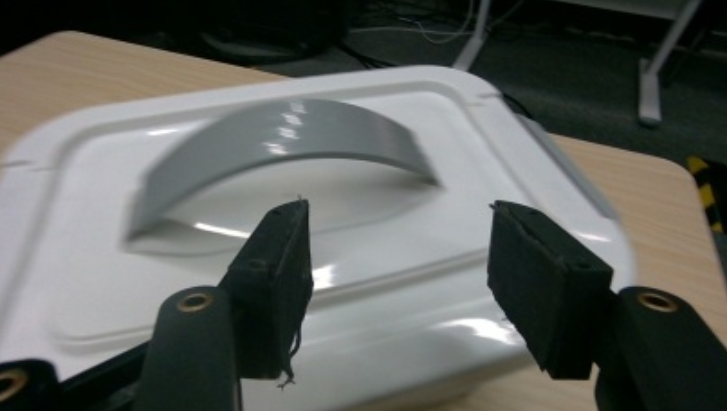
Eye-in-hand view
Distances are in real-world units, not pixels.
how far is it the point at (677, 145) to the point at (388, 60)
Roughly 1.18 m.

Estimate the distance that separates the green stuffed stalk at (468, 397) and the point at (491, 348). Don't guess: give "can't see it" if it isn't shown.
can't see it

Of the point at (565, 103) and the lid at (103, 258), is the latter farther from the camera? Return a boolean. Don't guess: give "can't see it" if it isn't shown.
False

